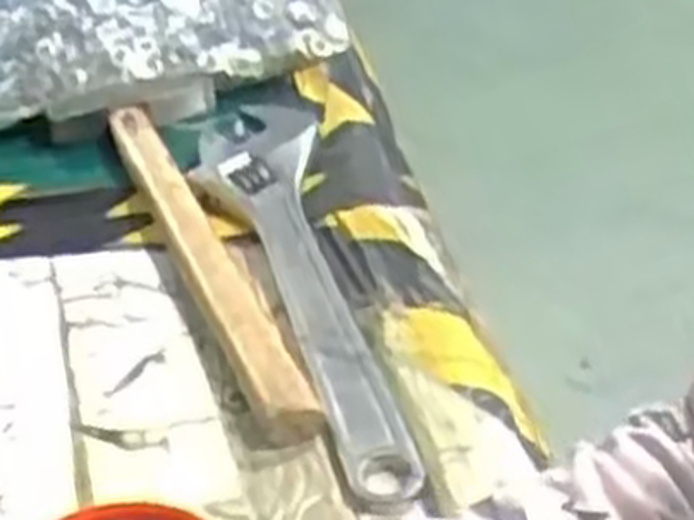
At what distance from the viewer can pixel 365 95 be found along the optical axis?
81.2 centimetres

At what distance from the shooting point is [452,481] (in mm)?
534

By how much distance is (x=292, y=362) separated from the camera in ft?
1.964

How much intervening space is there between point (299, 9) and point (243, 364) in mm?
311

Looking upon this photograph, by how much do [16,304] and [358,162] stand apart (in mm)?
201

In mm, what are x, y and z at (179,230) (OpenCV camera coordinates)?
(-81, -14, 666)

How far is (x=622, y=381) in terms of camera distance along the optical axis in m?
1.641

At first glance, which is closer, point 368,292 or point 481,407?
point 481,407

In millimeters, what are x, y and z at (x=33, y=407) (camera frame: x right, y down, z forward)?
(-136, 64, 592)

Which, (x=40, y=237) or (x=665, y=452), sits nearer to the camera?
(x=665, y=452)

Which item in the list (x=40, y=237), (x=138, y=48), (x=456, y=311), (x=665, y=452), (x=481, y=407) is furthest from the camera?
(x=138, y=48)

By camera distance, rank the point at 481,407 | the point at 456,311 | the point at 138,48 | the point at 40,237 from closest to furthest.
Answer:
the point at 481,407 → the point at 456,311 → the point at 40,237 → the point at 138,48

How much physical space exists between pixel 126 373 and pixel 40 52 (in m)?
0.263

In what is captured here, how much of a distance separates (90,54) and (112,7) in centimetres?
3.8

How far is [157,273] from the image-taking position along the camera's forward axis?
67.1 cm

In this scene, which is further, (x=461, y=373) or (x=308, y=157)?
(x=308, y=157)

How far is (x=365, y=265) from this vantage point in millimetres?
665

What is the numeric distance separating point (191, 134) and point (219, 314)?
0.197 meters

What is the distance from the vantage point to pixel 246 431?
57.8cm

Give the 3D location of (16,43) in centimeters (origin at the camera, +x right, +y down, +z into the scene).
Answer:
(-19.6, -12.8, 80.1)

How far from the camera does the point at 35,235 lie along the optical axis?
0.699m

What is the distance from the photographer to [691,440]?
389 millimetres

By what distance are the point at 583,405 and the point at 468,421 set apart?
1.086 meters
